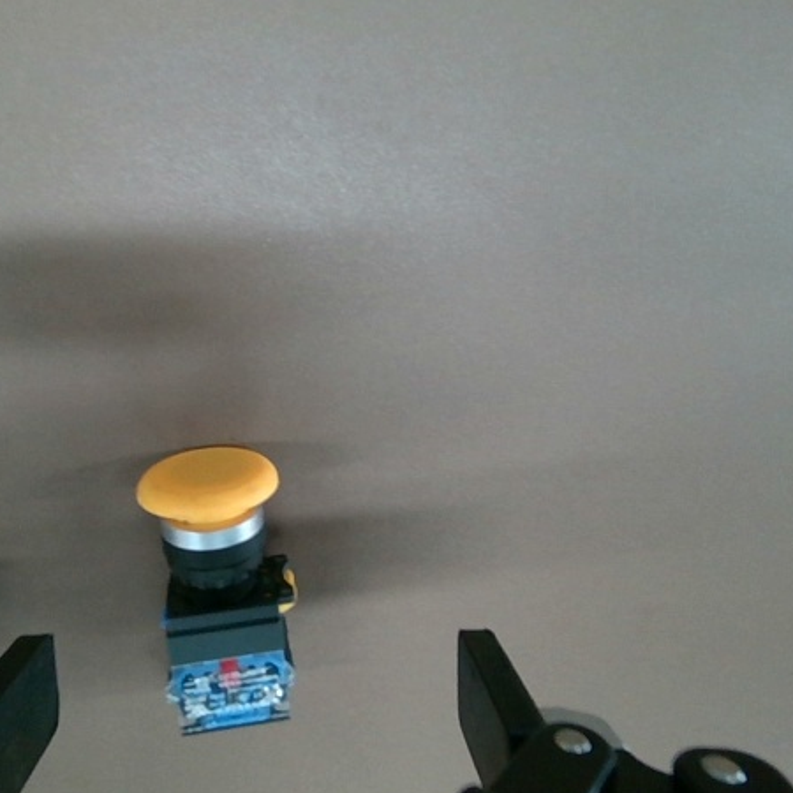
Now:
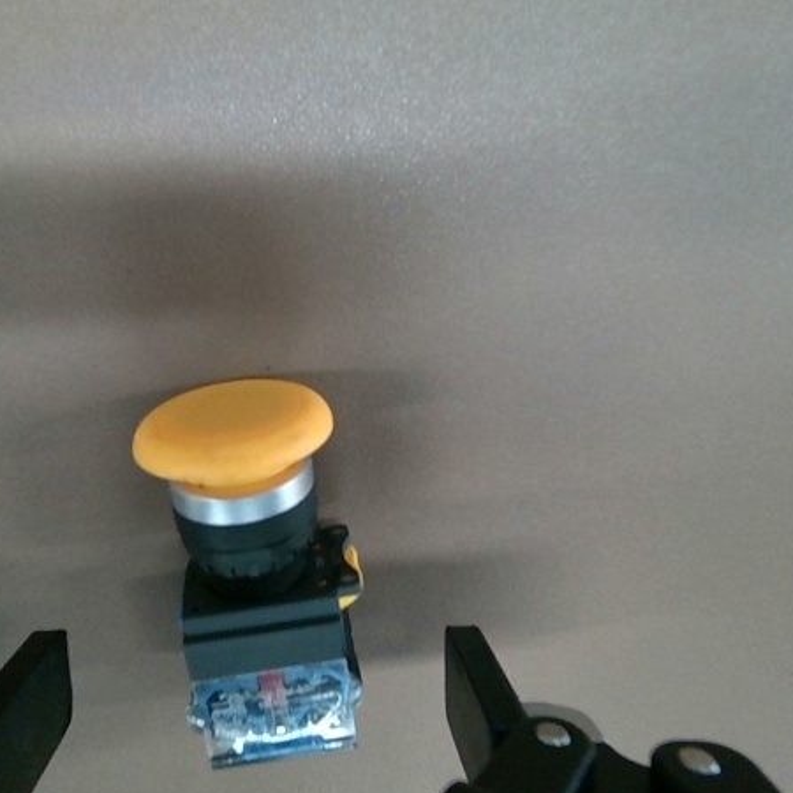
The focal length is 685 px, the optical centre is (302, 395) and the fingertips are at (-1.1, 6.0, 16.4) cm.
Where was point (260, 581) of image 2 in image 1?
[223, 592]
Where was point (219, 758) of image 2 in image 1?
[187, 727]
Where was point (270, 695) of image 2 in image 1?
[227, 677]
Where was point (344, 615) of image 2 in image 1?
[282, 618]
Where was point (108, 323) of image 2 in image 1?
[115, 396]
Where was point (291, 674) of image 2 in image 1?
[243, 661]
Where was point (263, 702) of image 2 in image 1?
[222, 682]
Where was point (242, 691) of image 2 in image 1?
[207, 674]
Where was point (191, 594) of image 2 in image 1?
[172, 600]
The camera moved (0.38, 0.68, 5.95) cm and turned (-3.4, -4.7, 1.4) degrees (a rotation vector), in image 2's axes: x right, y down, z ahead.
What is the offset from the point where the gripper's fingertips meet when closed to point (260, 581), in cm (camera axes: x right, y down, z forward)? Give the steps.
Match in image 1: (223, 592)
Lens distortion: small
Without the rotation = (223, 592) rotated by (3.4, 4.7, -1.4) degrees = (285, 549)
Shift in y = 549 - 581 = -32 px
Pixels from centre = 549 - 395 = 154 px
Depth = (focal length * move down - pixels from centre * move ahead) / shift = (685 * 0.68 - 154 * 5.95) / (-32) = (465.8 - 916.3) / (-32) = -450.5 / (-32) = 14.1 cm
Right of the camera = (x - centre x) * depth / focal length = (260 - 302) * 14.1 / 685 = -0.9 cm
Down from the camera = (y - centre y) * depth / focal length = (581 - 395) * 14.1 / 685 = 3.8 cm
Offset = (right, down, depth) - fingertips = (-0.9, 3.8, 14.1) - (-1.1, 6.0, 16.4) = (0.2, -2.2, -2.3) cm
Between the fingers? no
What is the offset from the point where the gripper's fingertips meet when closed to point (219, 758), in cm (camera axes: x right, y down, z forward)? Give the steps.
Match in image 1: (187, 727)
Lens distortion: small
Without the rotation = (187, 727) rotated by (3.4, 4.7, -1.4) degrees = (254, 677)
Shift in y = 677 - 758 = -81 px
Pixels from centre = 677 - 395 = 282 px
Depth = (focal length * move down - pixels from centre * move ahead) / shift = (685 * 0.68 - 282 * 5.95) / (-81) = (465.8 - 1677.9) / (-81) = -1212.1 / (-81) = 15.0 cm
Right of the camera = (x - centre x) * depth / focal length = (219 - 302) * 15.0 / 685 = -1.8 cm
Down from the camera = (y - centre y) * depth / focal length = (758 - 395) * 15.0 / 685 = 7.9 cm
Offset = (right, down, depth) - fingertips = (-1.8, 7.9, 15.0) - (-1.1, 6.0, 16.4) = (-0.7, 1.9, -1.4) cm
Between the fingers? no
